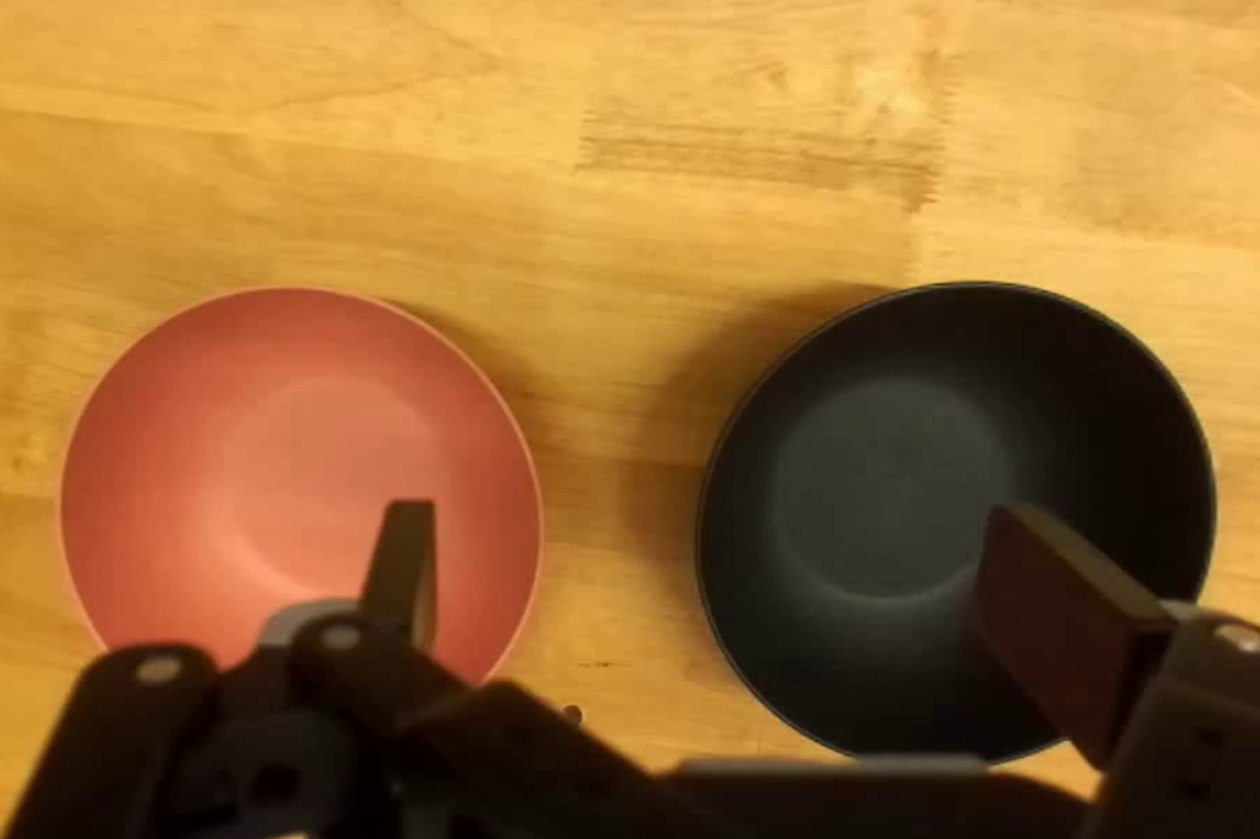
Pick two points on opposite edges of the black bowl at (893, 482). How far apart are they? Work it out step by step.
Real size: about 17.5 cm
Edges: (769, 708), (1127, 332)
Size in the image = sqrt((1127 - 769)^2 + (708 - 332)^2) = 519 px
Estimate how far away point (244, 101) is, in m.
0.39
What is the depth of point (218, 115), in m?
0.39
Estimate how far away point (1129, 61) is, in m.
0.37
